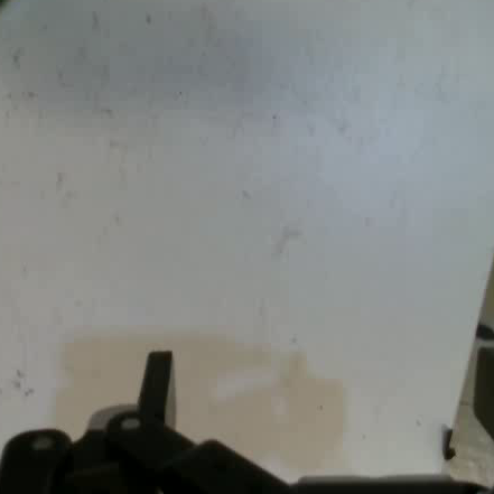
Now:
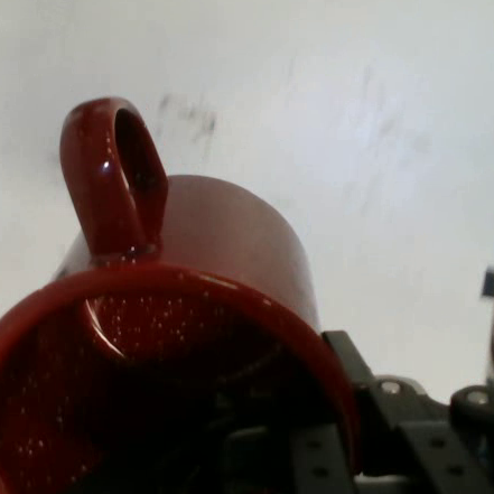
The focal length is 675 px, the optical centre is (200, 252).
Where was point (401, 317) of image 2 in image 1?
[432, 115]
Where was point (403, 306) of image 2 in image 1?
[436, 104]
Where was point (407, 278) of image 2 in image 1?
[443, 75]
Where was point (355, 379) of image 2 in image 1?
on the gripper
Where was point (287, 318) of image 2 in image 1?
out of view
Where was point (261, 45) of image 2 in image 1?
out of view
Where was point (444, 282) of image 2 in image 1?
[479, 83]
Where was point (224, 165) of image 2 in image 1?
out of view
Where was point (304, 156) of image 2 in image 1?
out of view
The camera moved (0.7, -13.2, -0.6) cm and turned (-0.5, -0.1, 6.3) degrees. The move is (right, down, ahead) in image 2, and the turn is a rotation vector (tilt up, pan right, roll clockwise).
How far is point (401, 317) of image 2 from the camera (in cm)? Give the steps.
Same point in image 1: (432, 115)
Lens distortion: small
Without the rotation = (432, 115) rotated by (0.5, 0.1, -6.3) degrees = (417, 84)
Disparity in y = 84 - 317 = -233 px
Pixels from centre = 84 - 252 = -168 px
Depth = (focal length * move down - pixels from centre * move ahead) / disparity = (675 * (-13.2) - (-168) * (-0.6)) / (-233) = (-8910 - 100.8) / (-233) = -9010.8 / (-233) = 38.7 cm
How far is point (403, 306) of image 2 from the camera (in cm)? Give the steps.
Same point in image 1: (436, 104)
Lens distortion: small
Without the rotation = (436, 104) rotated by (0.5, 0.1, -6.3) degrees = (420, 73)
Disparity in y = 73 - 306 = -233 px
Pixels from centre = 73 - 252 = -179 px
Depth = (focal length * move down - pixels from centre * move ahead) / disparity = (675 * (-13.2) - (-179) * (-0.6)) / (-233) = (-8910 - 107.4) / (-233) = -9017.4 / (-233) = 38.7 cm
